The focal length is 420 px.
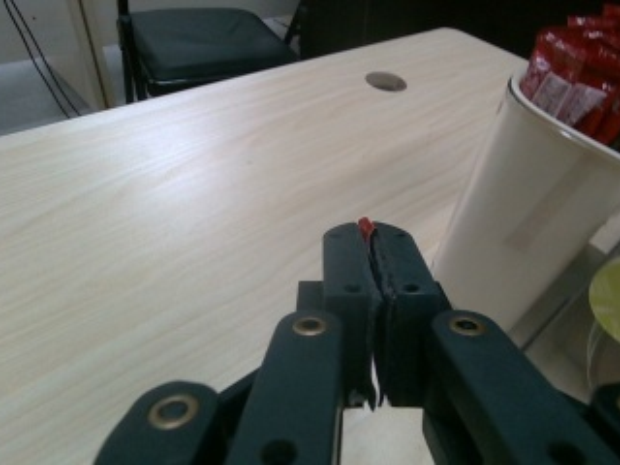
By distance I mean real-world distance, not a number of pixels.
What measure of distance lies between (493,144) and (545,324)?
3.72 inches

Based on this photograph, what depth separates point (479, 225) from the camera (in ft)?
0.710

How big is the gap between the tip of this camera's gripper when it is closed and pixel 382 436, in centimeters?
13.2

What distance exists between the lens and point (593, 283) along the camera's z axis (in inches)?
6.92

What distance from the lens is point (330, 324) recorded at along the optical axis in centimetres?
7.1

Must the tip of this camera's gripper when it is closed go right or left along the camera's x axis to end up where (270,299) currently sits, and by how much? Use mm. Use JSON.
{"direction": "left", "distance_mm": 37}

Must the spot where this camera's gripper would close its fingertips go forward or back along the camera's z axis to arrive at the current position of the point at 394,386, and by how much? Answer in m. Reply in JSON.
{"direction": "back", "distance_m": 0.032}

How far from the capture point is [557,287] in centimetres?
20.7

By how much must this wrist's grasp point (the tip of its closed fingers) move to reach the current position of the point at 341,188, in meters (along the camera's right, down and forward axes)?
(0.012, -0.042, 0.221)

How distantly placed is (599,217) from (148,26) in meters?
1.163

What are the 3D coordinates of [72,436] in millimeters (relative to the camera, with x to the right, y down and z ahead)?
(-106, 91, 190)

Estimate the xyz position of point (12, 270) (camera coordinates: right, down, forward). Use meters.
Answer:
(-0.172, 0.022, 0.248)

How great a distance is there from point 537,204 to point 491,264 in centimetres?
4.6

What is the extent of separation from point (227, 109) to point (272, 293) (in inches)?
8.51

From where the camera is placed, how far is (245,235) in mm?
287

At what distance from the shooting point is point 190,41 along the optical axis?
3.390 ft

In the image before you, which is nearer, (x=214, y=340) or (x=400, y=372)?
(x=400, y=372)

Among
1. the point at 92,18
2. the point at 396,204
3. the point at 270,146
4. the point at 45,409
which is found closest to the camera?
the point at 45,409

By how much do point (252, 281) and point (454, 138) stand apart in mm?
264

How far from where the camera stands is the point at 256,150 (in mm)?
359

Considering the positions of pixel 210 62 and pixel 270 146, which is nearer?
pixel 270 146

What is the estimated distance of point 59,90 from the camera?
1.346 m

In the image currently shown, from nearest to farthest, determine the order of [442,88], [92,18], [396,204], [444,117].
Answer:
[396,204] → [444,117] → [442,88] → [92,18]

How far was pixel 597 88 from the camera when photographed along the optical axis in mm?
171

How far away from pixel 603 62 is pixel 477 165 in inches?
2.63

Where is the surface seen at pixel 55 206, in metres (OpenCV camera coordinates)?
(-0.171, -0.018, 0.287)

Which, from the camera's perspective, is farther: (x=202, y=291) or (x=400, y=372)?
(x=202, y=291)
